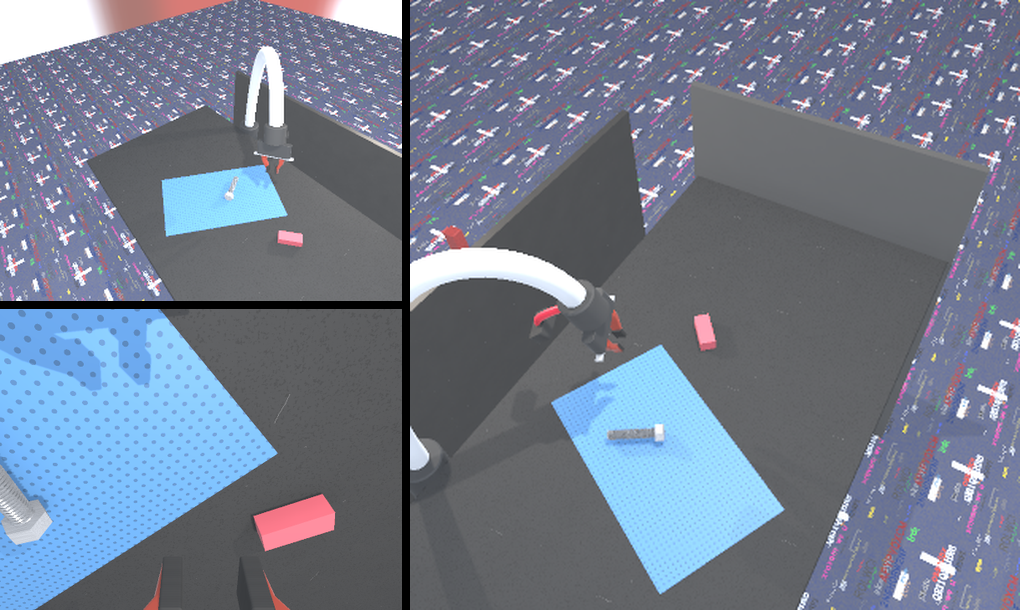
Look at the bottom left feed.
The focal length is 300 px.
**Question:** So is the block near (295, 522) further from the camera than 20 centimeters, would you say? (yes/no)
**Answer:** yes

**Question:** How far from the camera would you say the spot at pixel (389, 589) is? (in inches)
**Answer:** around 21.8 inches

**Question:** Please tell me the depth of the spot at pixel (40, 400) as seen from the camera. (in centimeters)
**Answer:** around 19.3 centimeters

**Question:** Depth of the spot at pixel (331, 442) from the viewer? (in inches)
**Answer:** around 10.9 inches

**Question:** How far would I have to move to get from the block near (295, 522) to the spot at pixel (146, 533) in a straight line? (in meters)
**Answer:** around 0.150 meters

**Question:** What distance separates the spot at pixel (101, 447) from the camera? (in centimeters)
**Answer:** around 22.8 centimeters

